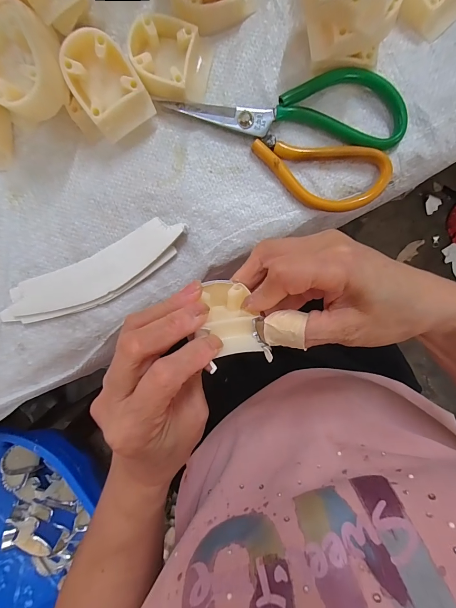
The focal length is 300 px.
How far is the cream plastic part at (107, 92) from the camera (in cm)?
22.4
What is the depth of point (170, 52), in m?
0.222
